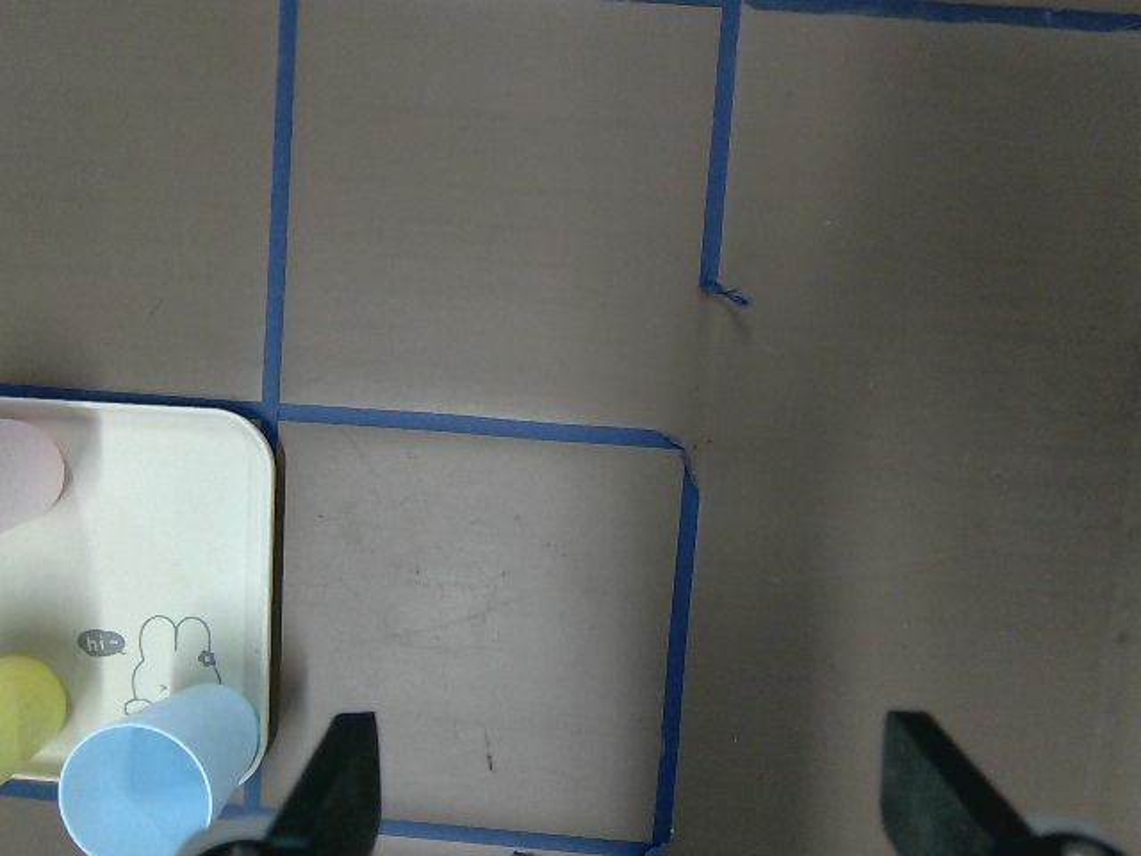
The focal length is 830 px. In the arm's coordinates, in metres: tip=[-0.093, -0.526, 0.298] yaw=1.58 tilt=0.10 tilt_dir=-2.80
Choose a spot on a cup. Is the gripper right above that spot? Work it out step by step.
Cup: pixel (148, 780)
Where the gripper would land: (620, 522)
Gap right in the picture ≈ -0.262 m
Gap up in the picture ≈ -0.134 m
Picture right, in the arm's axes = (cos(yaw), sin(yaw)) = (cos(1.58), sin(1.58)) = (-0.009, 1.000)
Picture up, in the arm's axes = (-sin(yaw), cos(yaw)) = (-1.000, -0.009)
Move = gap right · picture right + gap up · picture up = -0.262 · (-0.009, 1.000) + (-0.134) · (-1.000, -0.009) = (0.136, -0.261) m
Goal = tip + move = (-0.093, -0.526) + (0.136, -0.261) = (0.043, -0.787) m
Distance to move = √(0.136² + (-0.261)²) = 0.294 m
Lined up (within 0.02 m)? 0.294 ≥ 0.02, so no
